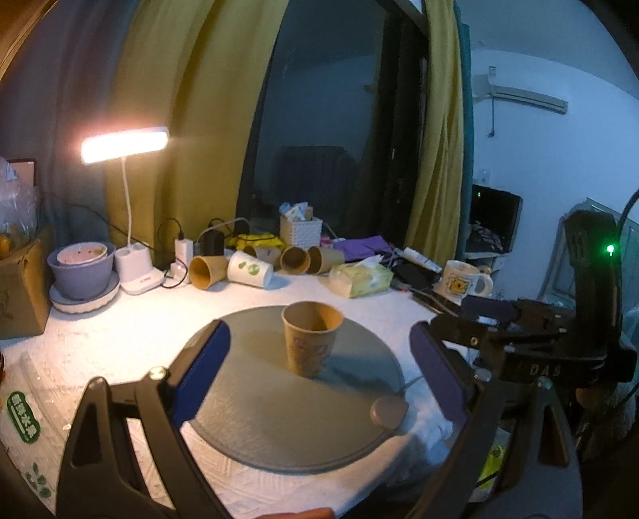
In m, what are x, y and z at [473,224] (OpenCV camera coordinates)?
(1.169, -0.255, 1.547)

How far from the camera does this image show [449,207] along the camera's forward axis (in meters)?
1.121

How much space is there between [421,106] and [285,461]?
147.2cm

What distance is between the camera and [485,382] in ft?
0.208

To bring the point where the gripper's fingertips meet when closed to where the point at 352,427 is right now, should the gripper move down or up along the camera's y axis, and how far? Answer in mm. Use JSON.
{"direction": "down", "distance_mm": 150}

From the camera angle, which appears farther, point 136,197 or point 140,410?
point 136,197

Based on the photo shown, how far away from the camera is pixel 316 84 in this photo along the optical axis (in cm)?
74.7

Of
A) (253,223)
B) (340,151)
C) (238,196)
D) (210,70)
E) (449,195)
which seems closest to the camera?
(210,70)

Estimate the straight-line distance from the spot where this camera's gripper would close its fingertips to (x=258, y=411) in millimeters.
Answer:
179

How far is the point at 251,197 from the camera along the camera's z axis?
68.5 cm

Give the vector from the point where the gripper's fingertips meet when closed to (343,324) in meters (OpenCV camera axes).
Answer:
(0.047, 0.082, 0.289)

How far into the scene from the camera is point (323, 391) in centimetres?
27.1

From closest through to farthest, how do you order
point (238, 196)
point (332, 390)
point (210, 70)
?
point (332, 390) < point (210, 70) < point (238, 196)

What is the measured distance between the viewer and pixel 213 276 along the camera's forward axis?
466 millimetres

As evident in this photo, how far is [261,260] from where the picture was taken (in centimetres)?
52.0

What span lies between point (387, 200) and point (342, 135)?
416 mm

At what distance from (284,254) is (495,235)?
1.651 meters

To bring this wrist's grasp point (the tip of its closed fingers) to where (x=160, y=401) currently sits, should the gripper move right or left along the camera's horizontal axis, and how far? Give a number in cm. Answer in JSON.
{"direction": "left", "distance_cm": 4.9}

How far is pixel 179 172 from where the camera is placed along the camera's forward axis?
46.2 centimetres

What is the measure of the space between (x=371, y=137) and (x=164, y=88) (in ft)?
3.405

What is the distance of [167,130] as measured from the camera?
302 millimetres

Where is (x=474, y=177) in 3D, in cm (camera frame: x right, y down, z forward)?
(133.9, -69.1, 168.6)

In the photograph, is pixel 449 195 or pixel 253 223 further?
pixel 449 195

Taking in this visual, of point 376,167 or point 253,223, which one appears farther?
point 376,167

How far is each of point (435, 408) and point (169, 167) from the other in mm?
657

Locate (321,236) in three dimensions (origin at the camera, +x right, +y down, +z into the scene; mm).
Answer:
(13, -69, 776)

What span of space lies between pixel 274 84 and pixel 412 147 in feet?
2.726
